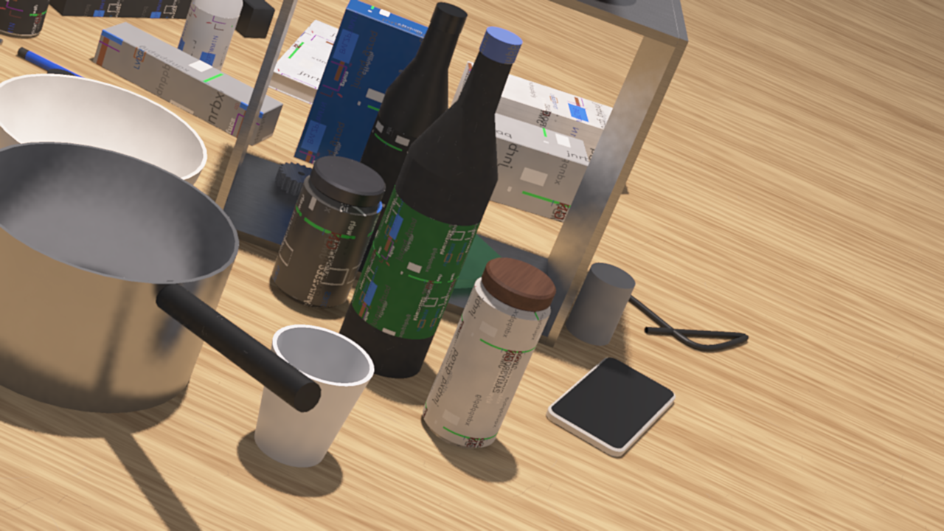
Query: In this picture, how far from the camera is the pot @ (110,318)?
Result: Close to 129 centimetres.
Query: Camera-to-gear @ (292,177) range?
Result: 174 centimetres.
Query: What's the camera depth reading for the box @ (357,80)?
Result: Roughly 180 centimetres from the viewpoint.
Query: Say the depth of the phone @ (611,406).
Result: The camera is 161 centimetres from the phone @ (611,406).
